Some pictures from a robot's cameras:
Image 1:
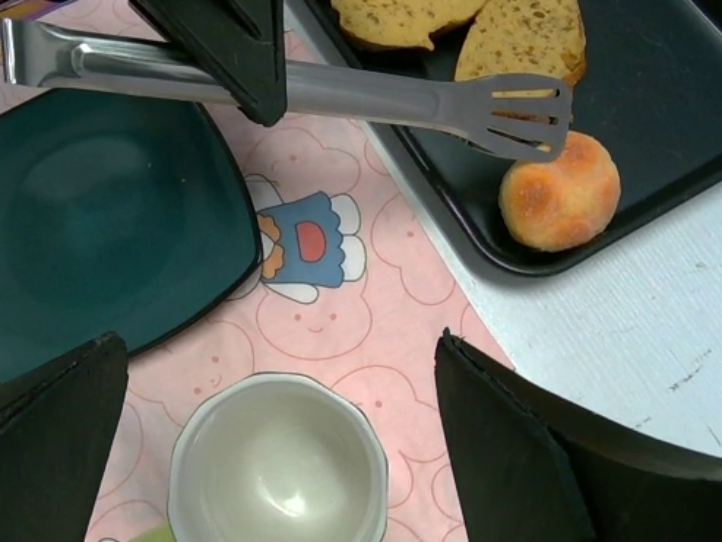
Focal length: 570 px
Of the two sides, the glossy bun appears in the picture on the right.
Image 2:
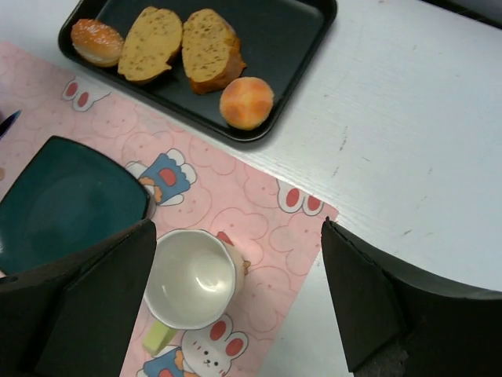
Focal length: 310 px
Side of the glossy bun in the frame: left.
